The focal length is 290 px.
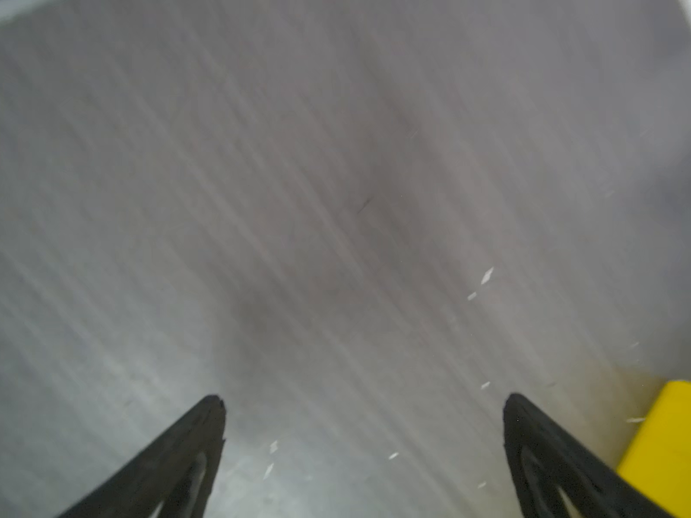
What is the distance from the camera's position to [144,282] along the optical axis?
13.6 centimetres

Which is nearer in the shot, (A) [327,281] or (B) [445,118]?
(A) [327,281]

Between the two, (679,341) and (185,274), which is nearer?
(185,274)

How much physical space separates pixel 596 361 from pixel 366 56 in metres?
0.27

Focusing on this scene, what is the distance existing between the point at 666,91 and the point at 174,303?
46.0cm

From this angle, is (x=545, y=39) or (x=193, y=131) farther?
(x=545, y=39)

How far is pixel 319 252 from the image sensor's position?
0.531 ft

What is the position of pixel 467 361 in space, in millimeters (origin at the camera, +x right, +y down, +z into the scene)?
(80, 63, 189)

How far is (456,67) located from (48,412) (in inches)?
11.16

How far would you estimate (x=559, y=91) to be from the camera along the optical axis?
23.1cm

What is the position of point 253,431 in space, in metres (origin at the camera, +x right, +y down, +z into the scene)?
(-0.046, 0.080, 0.147)

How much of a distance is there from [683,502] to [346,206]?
28.9 centimetres

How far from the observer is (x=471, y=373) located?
189 mm

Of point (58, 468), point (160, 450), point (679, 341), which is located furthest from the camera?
point (679, 341)

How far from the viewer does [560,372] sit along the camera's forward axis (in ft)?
0.70

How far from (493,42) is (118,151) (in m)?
0.25

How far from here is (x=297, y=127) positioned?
0.16 meters

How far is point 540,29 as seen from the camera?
0.746 ft

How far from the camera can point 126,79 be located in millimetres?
139

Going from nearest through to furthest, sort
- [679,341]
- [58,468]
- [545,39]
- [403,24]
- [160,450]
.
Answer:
[160,450] → [58,468] → [403,24] → [545,39] → [679,341]

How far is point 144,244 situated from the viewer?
0.14 metres

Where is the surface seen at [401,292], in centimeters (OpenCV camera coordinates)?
(3.5, 1.9, 17.6)
